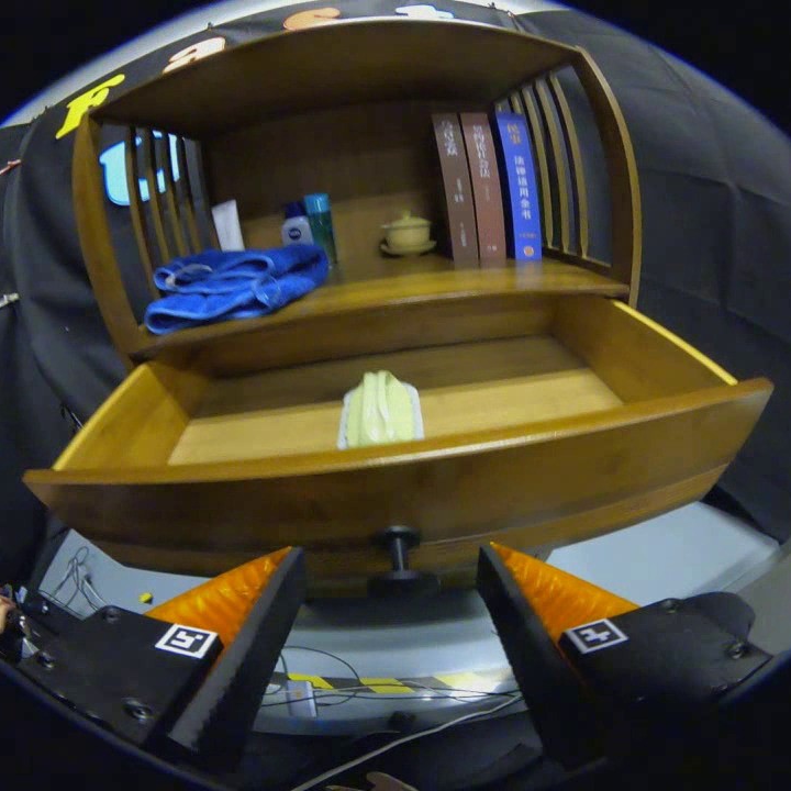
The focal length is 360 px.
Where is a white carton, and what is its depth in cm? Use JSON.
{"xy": [229, 224], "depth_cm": 45.5}
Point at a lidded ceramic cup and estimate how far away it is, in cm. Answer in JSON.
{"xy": [405, 234], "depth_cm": 47.8}
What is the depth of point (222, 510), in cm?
14.2
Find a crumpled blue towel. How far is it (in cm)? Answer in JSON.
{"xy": [234, 286], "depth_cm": 32.4}
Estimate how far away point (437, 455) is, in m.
0.129
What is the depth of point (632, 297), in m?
0.294
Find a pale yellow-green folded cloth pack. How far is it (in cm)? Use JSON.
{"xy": [381, 410], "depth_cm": 30.2}
